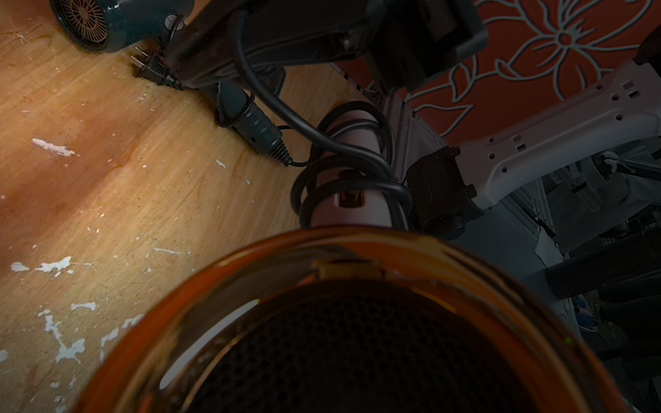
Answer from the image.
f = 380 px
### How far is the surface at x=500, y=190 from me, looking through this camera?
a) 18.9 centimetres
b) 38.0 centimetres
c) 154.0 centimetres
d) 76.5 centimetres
b

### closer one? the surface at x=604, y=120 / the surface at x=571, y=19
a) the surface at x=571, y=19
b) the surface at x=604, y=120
b

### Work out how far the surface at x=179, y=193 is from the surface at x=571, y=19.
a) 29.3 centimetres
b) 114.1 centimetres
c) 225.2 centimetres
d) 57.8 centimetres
d

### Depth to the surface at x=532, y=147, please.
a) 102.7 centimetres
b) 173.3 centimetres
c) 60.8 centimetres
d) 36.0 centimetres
d

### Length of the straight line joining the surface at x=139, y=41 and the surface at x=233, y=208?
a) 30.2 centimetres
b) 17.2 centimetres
b

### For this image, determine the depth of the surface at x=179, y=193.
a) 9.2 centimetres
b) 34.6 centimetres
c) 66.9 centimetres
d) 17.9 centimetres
b

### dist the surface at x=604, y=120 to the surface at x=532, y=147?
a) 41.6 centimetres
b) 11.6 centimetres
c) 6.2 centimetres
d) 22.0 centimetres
c

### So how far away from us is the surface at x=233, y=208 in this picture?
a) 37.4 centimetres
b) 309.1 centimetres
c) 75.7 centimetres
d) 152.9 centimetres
a

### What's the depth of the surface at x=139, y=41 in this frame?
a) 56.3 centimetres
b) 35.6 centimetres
b

